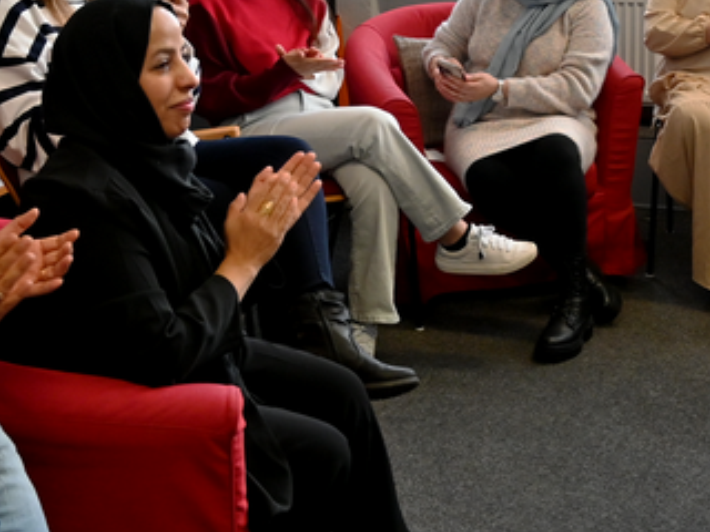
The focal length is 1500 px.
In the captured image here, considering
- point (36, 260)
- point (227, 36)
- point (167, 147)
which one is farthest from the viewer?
point (227, 36)

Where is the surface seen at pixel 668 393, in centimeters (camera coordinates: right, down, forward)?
(74, 30, 363)

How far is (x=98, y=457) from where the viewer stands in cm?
210

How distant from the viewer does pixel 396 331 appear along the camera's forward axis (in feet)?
13.4

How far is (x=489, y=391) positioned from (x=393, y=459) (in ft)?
1.51

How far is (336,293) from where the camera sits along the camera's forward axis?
365 centimetres

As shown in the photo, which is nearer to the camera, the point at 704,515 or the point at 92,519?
the point at 92,519

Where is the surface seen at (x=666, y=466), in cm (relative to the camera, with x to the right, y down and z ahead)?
(65, 42, 323)

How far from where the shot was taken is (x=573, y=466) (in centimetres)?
324

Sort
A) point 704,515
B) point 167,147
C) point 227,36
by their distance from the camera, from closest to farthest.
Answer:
1. point 167,147
2. point 704,515
3. point 227,36

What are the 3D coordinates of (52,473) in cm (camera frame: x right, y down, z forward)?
(-44, 30, 212)

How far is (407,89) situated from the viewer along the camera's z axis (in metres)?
4.45

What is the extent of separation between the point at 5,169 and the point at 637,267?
1.90 meters

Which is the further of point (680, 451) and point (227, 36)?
point (227, 36)

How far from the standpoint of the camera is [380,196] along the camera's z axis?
3.79 metres

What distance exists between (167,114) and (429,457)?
1248 mm

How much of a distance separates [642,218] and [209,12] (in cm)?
176

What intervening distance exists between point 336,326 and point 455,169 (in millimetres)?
738

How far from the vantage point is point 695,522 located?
2.99 m

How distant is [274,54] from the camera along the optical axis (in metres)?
4.01

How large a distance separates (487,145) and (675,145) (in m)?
0.55

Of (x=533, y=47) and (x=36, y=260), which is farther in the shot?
(x=533, y=47)

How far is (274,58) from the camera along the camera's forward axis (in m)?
4.00
